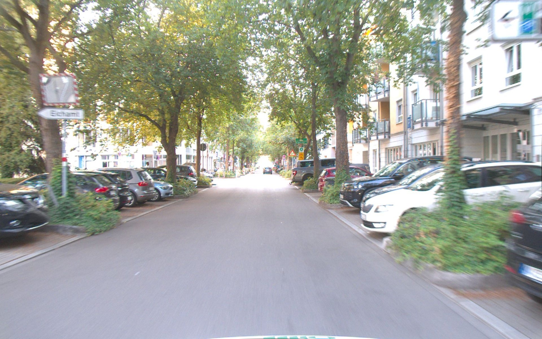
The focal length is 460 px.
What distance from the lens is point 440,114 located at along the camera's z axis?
76.4 ft

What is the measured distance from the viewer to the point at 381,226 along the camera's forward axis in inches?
389

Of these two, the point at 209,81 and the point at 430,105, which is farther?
the point at 430,105

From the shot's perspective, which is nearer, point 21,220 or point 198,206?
point 21,220

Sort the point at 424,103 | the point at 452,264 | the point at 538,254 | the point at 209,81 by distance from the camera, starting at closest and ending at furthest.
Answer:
the point at 538,254
the point at 452,264
the point at 209,81
the point at 424,103

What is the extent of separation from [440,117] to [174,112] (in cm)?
1375

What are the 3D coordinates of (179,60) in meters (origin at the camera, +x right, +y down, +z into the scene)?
(-4.03, -4.26, 19.11)

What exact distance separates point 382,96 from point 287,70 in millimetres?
8014

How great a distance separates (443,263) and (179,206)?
14.0 meters

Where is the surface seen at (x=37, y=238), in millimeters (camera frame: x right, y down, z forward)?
(-5334, 1530, 10220)

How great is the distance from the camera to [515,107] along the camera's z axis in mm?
16314

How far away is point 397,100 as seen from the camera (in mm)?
30966

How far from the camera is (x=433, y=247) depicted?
6481 millimetres

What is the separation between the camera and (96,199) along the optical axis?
14.0 m

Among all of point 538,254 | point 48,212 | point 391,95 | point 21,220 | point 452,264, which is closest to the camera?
point 538,254

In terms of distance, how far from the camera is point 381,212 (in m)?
9.79

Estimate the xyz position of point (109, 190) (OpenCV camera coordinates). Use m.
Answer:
(-5.26, 0.72, 14.49)

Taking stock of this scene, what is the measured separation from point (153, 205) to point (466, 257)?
15.4 metres

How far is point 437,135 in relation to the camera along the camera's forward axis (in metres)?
23.8

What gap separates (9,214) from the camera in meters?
8.88

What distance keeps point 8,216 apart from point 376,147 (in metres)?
31.6

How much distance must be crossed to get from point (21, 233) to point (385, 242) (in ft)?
24.1

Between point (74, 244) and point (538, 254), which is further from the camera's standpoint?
point (74, 244)
